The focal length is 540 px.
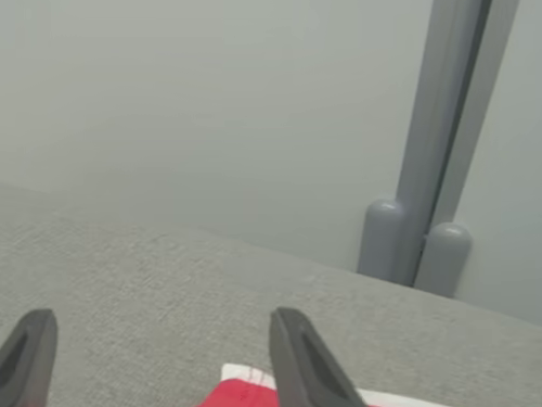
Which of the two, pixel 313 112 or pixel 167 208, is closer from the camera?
pixel 313 112

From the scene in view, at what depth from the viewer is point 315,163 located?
618mm

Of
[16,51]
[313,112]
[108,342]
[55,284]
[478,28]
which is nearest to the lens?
[108,342]

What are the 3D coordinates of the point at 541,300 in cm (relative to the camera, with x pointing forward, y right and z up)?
(57.2, 25.8, -9.6)

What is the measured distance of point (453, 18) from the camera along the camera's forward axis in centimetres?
50.3

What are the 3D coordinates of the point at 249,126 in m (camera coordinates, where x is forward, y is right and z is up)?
(0.625, -0.026, 0.085)

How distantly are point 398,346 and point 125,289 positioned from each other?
142mm

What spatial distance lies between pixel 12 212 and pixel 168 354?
19.0 centimetres

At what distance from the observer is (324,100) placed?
0.579m

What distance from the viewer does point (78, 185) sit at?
2.567ft

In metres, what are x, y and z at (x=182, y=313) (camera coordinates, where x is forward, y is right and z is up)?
(0.271, -0.045, -0.057)

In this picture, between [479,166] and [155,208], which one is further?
[155,208]

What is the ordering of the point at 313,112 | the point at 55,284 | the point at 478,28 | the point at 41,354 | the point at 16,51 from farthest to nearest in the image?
the point at 16,51, the point at 313,112, the point at 478,28, the point at 55,284, the point at 41,354

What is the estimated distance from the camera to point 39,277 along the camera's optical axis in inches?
11.36

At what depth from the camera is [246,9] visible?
1.833 feet

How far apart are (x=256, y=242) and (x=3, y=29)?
438mm

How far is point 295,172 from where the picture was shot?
634 millimetres

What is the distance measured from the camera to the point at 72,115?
0.717 metres

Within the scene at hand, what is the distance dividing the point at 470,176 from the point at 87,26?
0.450 m

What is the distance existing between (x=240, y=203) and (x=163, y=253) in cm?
36.8

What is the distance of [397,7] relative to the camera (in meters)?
0.512

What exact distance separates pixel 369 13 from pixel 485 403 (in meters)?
0.380
